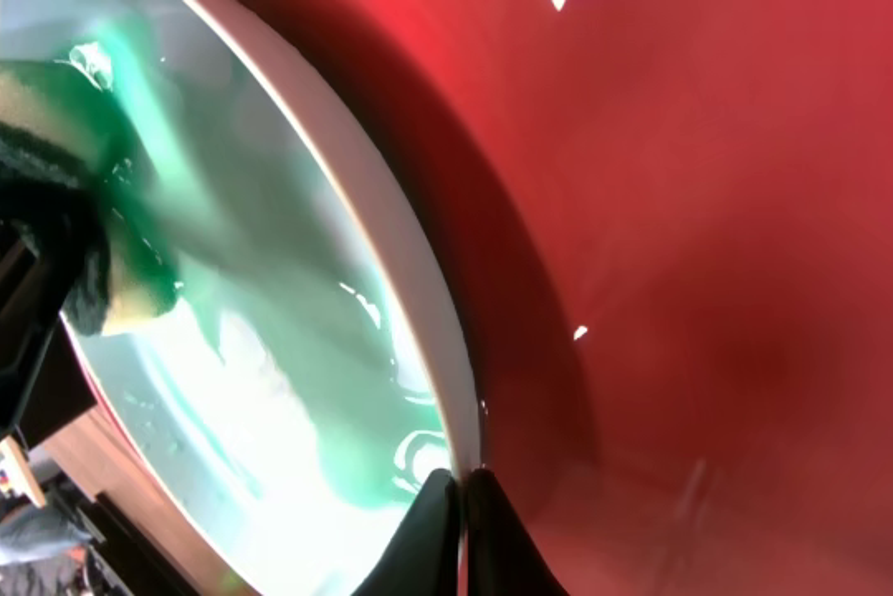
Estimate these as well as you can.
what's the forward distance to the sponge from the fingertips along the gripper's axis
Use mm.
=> 67 mm
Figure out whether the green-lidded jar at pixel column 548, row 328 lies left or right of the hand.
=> No green-lidded jar in view, so I can't say.
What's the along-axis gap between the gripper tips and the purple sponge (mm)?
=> I don't see any purple sponge in this image.
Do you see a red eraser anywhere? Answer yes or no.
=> no
